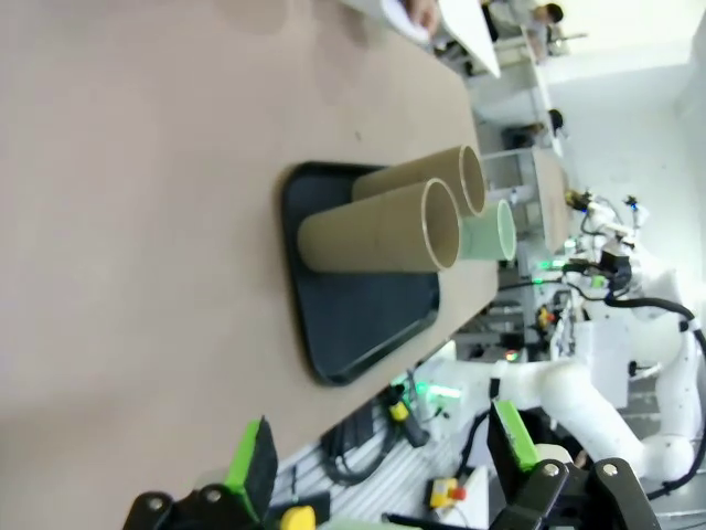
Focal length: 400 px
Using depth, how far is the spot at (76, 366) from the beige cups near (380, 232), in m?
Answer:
0.275
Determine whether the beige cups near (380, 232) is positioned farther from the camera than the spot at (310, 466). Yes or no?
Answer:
No
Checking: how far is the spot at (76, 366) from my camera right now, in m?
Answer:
0.236
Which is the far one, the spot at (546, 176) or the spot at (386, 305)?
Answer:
spot at (546, 176)
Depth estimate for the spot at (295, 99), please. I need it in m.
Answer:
0.447
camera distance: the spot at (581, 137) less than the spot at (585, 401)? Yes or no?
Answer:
No
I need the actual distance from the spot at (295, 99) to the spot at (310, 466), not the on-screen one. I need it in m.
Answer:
0.562
